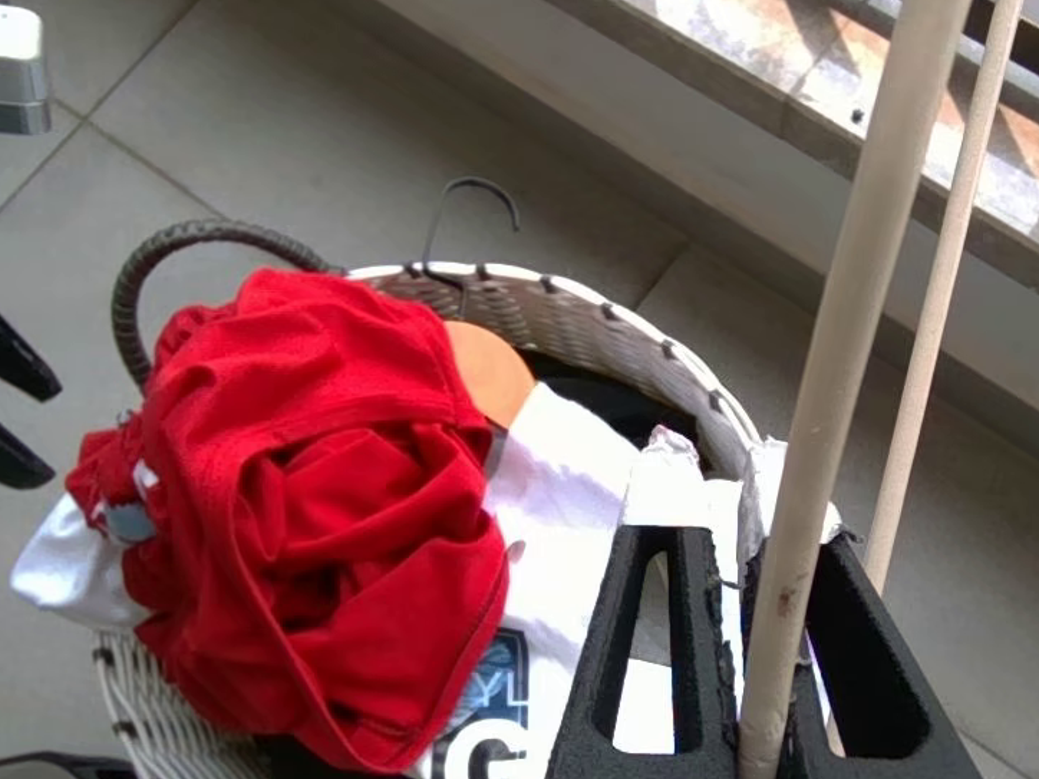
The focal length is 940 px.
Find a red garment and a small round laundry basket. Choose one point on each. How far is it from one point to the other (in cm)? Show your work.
Red garment: at (316, 577), depth ≈ 42.5 cm
Small round laundry basket: at (201, 775), depth ≈ 49.1 cm
Difference across the image ≈ 13.9 cm
Depth difference = 49.1 - 42.5 = 6.6 cm
Straight-line distance = sqrt(difference across the image^2 + depth difference^2) = sqrt(13.9^2 + 6.6^2) = 15.4 cm
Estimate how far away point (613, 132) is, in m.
0.800
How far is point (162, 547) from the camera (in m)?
0.414
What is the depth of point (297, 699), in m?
0.418
